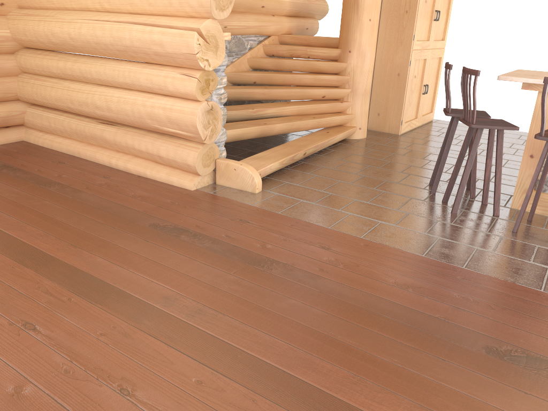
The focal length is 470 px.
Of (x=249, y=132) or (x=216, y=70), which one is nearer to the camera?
(x=216, y=70)

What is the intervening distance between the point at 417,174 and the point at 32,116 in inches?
195

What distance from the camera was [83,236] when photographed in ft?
12.1

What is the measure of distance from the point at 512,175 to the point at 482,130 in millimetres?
1903

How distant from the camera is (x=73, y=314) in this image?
8.95 feet

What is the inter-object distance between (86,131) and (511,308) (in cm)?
477

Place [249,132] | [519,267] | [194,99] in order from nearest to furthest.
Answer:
[519,267]
[194,99]
[249,132]

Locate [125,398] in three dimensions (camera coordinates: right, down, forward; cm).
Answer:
(-67, 88, 215)

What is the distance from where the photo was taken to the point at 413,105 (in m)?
8.09

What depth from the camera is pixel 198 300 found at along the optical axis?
9.60 feet

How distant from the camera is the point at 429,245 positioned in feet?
12.6

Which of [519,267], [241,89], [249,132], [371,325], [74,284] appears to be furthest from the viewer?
[241,89]

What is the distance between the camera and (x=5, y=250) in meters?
3.42

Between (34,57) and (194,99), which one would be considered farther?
(34,57)

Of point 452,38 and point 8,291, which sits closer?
point 8,291

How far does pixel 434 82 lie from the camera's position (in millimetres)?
8775

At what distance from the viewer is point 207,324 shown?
2705 mm

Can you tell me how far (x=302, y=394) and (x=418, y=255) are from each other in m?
1.80

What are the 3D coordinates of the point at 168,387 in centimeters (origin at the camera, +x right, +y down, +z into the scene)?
(-50, 85, 223)

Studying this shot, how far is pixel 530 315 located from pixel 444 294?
0.51m

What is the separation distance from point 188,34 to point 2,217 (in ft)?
7.35

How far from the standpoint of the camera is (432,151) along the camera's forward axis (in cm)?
678

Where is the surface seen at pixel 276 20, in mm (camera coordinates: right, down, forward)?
(37, -2813, 7221)
